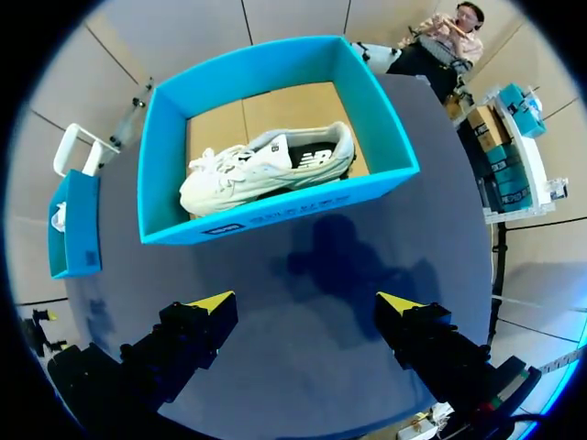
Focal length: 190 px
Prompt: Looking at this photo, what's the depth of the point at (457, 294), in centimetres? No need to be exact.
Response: 33 centimetres

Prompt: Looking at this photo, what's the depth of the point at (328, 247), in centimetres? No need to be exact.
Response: 33 centimetres

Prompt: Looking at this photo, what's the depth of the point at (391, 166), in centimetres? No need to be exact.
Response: 26 centimetres

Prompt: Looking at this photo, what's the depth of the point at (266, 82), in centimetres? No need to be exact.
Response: 32 centimetres

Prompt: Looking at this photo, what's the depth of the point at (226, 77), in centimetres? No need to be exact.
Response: 27 centimetres

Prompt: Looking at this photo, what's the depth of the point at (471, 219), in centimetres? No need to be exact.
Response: 34 centimetres

